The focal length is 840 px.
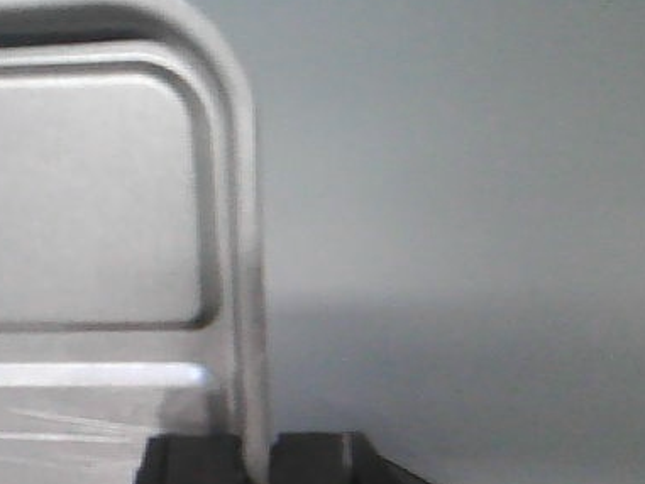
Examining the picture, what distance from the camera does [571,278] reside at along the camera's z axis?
97.2cm

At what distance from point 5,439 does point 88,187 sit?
5.4 cm

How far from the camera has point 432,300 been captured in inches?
38.00

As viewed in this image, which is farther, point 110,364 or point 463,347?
point 463,347

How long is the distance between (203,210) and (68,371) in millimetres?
38

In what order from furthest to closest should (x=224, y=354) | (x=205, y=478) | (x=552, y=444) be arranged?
(x=552, y=444), (x=224, y=354), (x=205, y=478)

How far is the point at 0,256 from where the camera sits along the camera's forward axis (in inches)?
5.26

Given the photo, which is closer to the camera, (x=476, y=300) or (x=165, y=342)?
(x=165, y=342)

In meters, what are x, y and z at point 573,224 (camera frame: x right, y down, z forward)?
(0.280, -0.019, 0.975)

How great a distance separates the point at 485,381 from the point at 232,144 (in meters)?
0.883

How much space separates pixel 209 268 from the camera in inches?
4.91

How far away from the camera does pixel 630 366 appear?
3.177ft

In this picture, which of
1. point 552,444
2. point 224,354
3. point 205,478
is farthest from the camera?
point 552,444

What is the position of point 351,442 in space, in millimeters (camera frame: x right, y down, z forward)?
(4, 26, 108)

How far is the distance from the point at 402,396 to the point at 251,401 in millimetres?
856

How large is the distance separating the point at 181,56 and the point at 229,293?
3.5 cm

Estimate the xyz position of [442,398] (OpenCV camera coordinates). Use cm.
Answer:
(13.5, 17.8, 95.8)

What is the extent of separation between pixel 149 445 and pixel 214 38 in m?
0.055

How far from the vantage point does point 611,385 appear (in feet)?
3.170

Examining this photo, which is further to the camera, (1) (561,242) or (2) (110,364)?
(1) (561,242)

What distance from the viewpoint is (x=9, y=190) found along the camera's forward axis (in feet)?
0.421

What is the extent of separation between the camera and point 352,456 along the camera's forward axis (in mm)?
105

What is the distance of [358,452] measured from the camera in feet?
0.349
